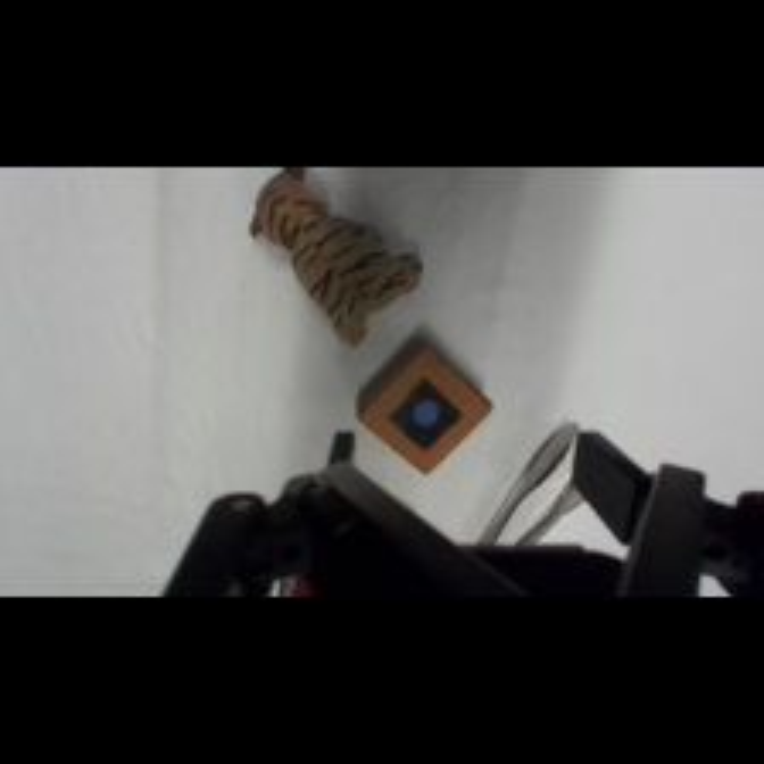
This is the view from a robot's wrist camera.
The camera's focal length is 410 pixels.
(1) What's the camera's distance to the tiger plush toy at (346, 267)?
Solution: 29.8cm
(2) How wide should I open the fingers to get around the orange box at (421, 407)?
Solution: 9.8cm
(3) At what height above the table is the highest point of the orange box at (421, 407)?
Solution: 4.0cm
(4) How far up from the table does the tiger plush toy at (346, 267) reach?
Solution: 8.2cm
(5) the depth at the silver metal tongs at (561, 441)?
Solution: 43.3cm
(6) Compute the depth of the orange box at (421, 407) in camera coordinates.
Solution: 36.9cm
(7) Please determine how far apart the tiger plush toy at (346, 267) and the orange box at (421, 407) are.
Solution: 14.0cm
